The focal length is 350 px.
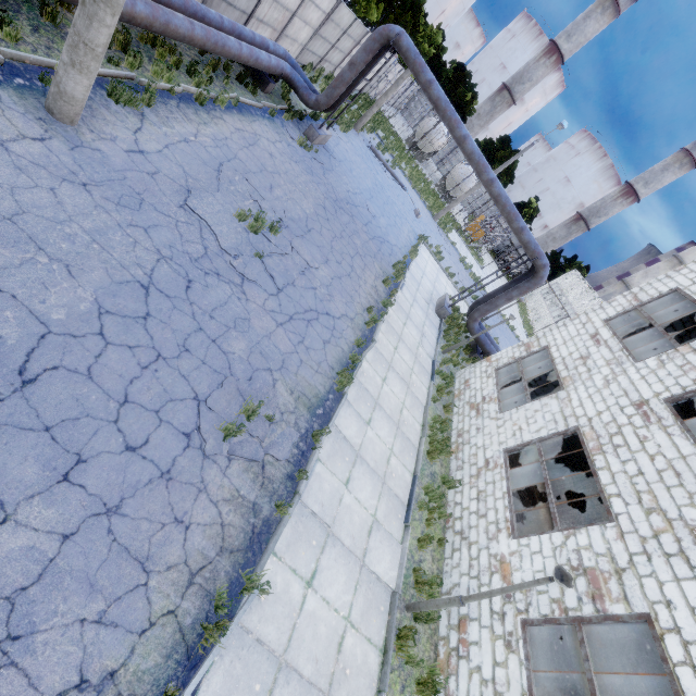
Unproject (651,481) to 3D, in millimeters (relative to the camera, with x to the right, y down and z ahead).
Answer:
(6152, 2696, 7043)

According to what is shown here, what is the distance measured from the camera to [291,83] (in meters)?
14.7

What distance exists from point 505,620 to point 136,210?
10723mm

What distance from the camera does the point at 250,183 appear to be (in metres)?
10.2

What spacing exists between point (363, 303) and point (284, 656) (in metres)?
9.44

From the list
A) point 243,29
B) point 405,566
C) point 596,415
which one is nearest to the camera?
point 405,566

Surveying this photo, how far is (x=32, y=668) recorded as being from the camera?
129 inches

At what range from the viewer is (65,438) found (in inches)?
168

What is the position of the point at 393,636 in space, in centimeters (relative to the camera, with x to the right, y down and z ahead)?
(82, 527, 635)

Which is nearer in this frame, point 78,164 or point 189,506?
point 189,506

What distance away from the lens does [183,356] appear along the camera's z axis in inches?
236

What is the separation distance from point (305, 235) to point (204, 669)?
34.0 feet

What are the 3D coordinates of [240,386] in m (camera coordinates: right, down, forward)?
(-2.02, 0.73, 6.57)

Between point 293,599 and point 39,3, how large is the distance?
1237cm

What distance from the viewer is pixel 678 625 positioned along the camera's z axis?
5.25m

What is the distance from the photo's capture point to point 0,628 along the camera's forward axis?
3264 millimetres

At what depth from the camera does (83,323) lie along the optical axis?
199 inches

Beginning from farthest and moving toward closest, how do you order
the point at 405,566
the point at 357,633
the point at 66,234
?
the point at 405,566 → the point at 357,633 → the point at 66,234

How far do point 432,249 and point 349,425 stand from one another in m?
18.7

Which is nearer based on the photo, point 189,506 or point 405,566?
point 189,506

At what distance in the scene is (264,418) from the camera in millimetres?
6652

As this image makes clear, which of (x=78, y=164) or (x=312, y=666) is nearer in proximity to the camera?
(x=312, y=666)

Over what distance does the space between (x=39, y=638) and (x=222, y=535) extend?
207 centimetres
